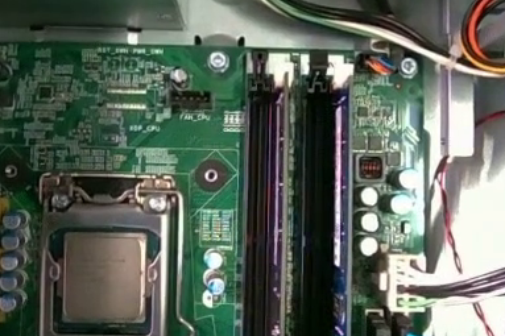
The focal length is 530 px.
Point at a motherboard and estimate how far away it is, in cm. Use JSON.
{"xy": [120, 104], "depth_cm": 19.8}
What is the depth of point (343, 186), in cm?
17.5
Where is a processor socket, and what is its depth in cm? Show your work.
Position in the image: (107, 274)
Endpoints: (104, 232), (104, 323)
Size in pixels = 323 − 232 = 91 px
Actual size ≈ 3.3 cm
Depth = focal length × actual size / size in pixels = 530 × 3.3 / 91 = 19.2 cm
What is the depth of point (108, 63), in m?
0.20
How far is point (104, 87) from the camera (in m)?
0.20
